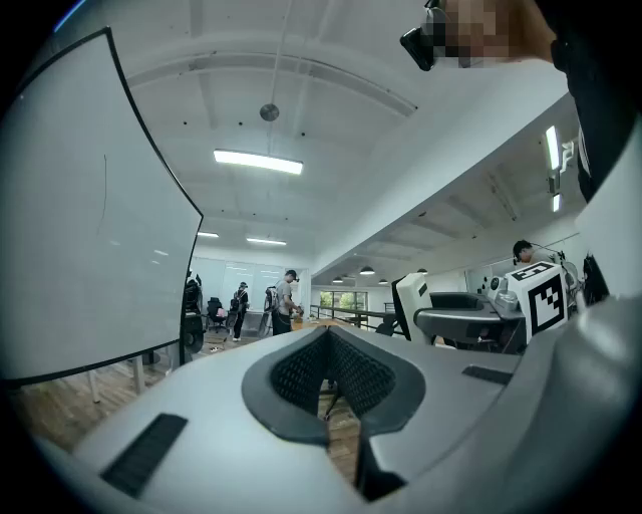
Prompt: Which is further into the scene, point [317, 212] or point [234, 248]?
Response: Point [234, 248].

Prompt: distance camera point [309, 187]
In meters, please.
Response: 3.14 m.

Prompt: Please tell me the depth of point [257, 159] as seen from the camera. In meters, please.
Response: 1.59 m.

Prompt: I want to know how far point [429, 170] is from the camera. In meters, please.
Response: 1.26 m.

Prompt: Could you estimate how far point [291, 236] is from the camera in meters?
Response: 5.48 m.

